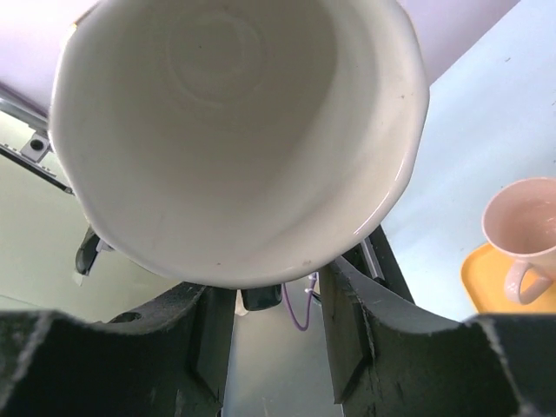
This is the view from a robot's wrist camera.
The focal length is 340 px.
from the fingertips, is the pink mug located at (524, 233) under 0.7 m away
Yes
